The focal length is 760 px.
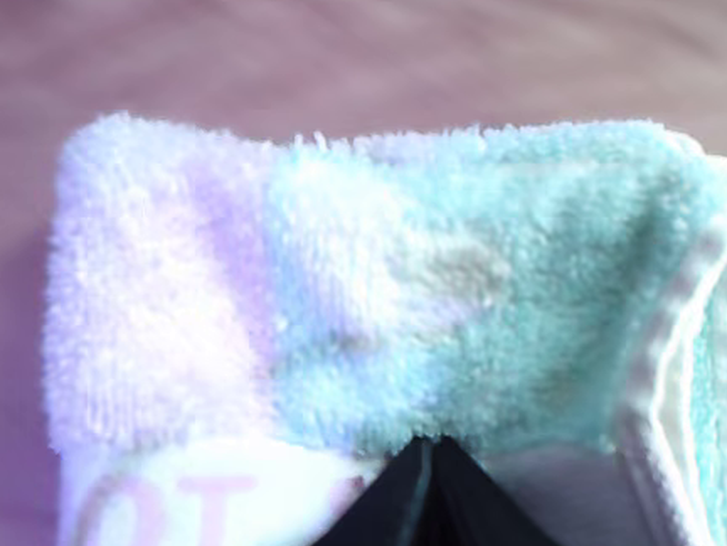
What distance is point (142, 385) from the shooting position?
123 mm

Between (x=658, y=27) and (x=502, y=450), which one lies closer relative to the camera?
(x=502, y=450)

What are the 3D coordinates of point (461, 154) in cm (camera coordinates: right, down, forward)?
(1.8, -2.1, 13.7)

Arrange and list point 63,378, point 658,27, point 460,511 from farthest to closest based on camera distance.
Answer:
point 658,27
point 63,378
point 460,511

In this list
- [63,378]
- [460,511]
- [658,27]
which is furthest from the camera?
[658,27]

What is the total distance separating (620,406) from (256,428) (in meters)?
0.06

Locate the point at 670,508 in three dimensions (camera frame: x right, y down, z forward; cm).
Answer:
(4.2, 3.2, 10.1)

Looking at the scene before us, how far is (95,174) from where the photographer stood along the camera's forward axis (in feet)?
0.43

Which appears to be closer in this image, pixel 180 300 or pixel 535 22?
pixel 180 300

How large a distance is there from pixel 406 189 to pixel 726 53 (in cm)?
6.9

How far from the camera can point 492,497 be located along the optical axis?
4.08 inches

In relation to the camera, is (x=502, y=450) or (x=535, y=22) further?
(x=535, y=22)

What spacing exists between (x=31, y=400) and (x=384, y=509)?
0.08 metres

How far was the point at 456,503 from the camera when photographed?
0.338 ft

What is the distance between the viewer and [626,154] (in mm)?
126

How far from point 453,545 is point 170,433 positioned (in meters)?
0.05

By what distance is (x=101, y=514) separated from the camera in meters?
0.12

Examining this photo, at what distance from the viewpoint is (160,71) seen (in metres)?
0.16

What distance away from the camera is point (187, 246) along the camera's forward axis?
0.13 meters

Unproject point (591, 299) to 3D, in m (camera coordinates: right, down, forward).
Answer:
(0.037, 0.004, 0.123)

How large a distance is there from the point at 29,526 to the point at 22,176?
0.07 meters

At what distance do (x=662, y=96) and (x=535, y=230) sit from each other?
0.04 meters

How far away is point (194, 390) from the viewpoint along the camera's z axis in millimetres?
123
